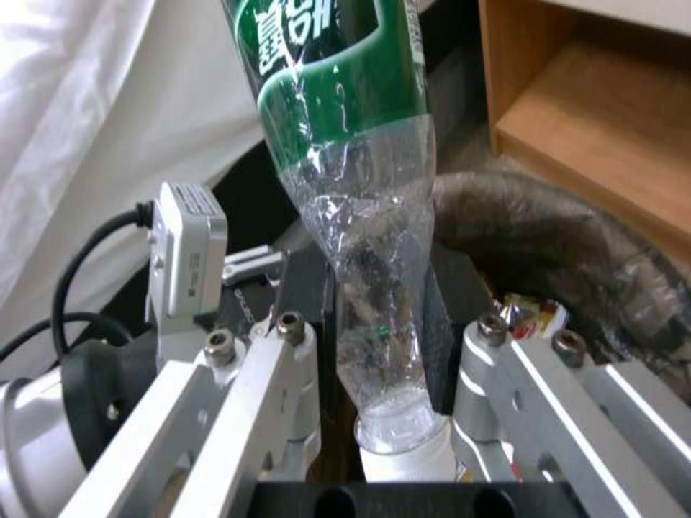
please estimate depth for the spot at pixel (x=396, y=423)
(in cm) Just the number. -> 12.2
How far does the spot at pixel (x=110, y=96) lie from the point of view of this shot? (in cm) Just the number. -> 28.1
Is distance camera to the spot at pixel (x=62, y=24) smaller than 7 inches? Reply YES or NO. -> NO
